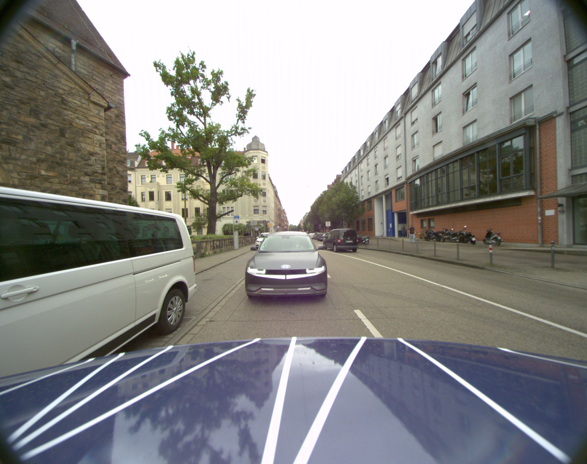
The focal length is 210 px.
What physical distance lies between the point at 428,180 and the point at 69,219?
79.4ft

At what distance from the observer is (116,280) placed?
2265mm

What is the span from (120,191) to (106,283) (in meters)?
12.4

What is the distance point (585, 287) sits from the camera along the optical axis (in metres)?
5.61

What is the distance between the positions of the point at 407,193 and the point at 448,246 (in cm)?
1122

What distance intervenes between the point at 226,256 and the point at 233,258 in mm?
1206

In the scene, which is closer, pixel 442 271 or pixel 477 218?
pixel 442 271

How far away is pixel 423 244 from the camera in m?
18.7

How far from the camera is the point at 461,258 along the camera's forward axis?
10738 mm

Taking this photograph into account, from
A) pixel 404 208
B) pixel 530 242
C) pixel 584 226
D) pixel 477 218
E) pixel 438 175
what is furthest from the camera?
pixel 404 208

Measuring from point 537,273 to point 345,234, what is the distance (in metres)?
9.08

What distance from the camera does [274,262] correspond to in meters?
4.77

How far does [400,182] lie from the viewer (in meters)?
27.2

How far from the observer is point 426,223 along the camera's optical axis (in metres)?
22.5

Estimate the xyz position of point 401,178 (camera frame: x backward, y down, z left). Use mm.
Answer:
(-27096, -7354, -14065)

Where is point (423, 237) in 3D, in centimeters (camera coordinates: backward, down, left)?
(-2211, 30, -1378)

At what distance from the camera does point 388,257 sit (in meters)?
13.2

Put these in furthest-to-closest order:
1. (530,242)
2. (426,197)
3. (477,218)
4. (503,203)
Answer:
(426,197), (477,218), (503,203), (530,242)

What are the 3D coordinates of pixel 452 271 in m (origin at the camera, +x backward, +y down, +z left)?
(-8.55, 1.52, -6.53)

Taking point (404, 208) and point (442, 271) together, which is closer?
point (442, 271)

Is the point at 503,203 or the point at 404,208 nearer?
the point at 503,203

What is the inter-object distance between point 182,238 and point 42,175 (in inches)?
285

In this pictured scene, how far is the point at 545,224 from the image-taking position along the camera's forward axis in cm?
1161
